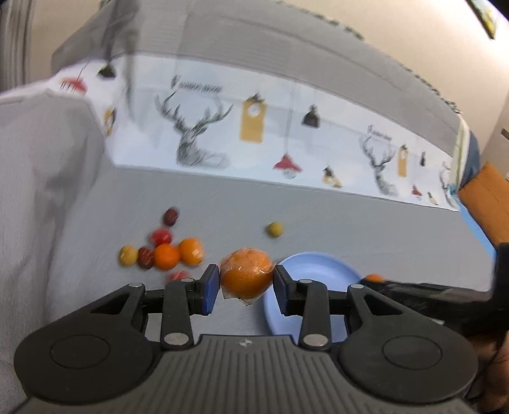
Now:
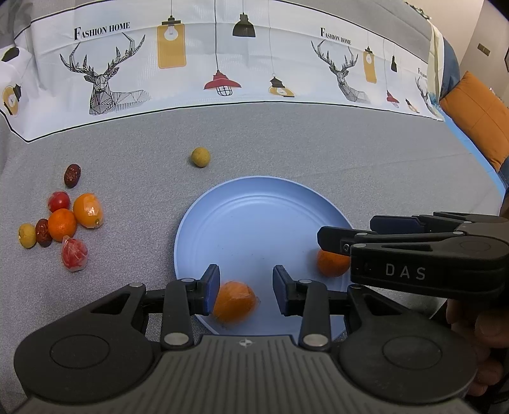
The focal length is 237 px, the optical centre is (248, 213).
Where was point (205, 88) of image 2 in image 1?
[275, 167]
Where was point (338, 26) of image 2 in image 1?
[383, 124]
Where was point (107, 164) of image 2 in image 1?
[199, 215]
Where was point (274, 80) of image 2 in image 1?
[327, 169]
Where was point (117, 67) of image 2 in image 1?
[205, 127]
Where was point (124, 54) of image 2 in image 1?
[213, 117]
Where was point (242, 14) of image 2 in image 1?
[312, 106]
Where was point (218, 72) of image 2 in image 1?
[286, 154]
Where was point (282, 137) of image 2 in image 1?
[331, 223]
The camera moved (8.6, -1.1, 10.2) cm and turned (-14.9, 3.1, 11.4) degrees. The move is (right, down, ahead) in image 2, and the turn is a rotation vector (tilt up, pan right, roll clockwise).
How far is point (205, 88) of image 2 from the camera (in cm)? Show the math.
In image 1: (275, 167)
Lens distortion: too large to triangulate
Depth by eye ≈ 43.6 cm
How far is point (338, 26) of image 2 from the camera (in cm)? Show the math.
In image 1: (383, 124)
Lens distortion: too large to triangulate
Depth by eye ≈ 50.5 cm
